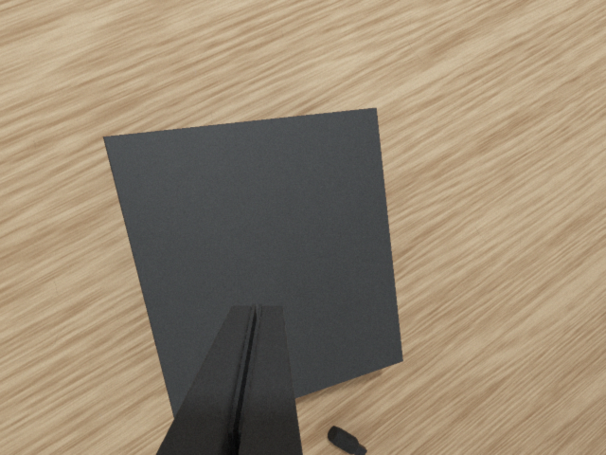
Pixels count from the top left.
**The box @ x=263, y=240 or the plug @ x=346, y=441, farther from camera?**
the plug

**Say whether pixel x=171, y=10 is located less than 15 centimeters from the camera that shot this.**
no

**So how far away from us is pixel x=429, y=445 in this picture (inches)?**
11.8 inches

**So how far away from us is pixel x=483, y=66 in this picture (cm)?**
26.3 centimeters

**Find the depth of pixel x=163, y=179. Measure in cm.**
16.8 centimeters

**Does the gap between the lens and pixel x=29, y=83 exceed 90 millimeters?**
yes

